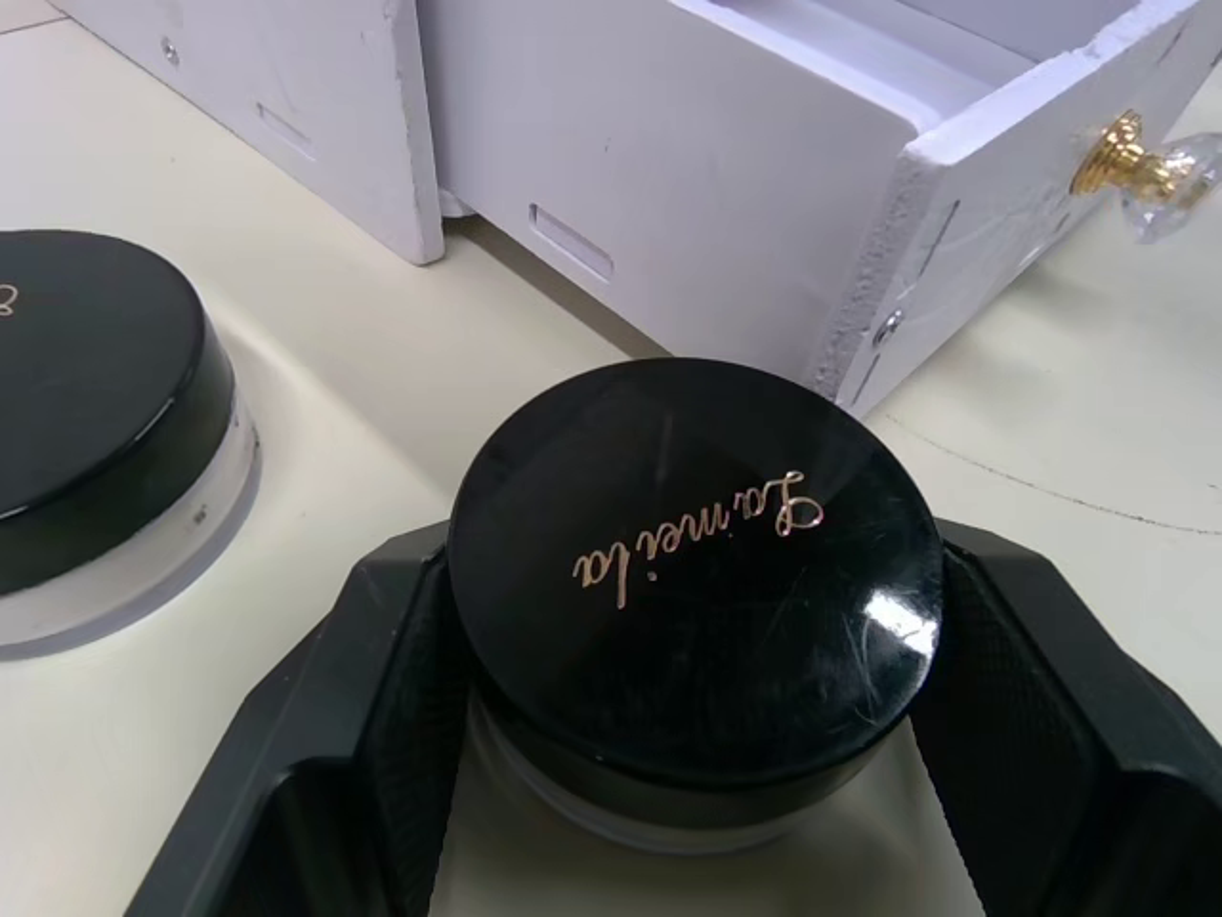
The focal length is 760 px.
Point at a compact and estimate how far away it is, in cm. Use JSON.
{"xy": [697, 558], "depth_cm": 7.5}
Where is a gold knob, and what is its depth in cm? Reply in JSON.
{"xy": [1169, 180], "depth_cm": 11.7}
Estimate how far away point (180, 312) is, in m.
0.100
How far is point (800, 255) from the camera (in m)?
0.091
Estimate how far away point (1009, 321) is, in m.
0.141
